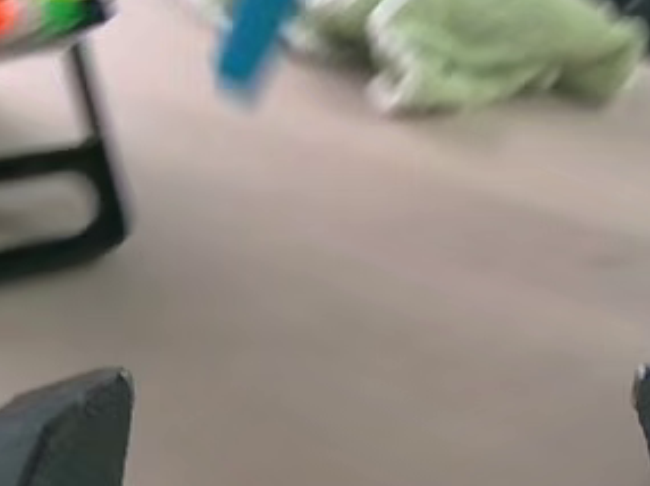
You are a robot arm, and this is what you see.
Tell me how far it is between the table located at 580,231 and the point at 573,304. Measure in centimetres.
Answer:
6.2
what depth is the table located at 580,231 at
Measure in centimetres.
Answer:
38.6
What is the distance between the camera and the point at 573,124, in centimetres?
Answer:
49.2
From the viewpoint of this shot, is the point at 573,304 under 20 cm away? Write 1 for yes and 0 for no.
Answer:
0
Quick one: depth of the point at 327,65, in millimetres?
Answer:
478
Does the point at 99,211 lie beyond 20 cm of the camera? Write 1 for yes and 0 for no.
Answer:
1
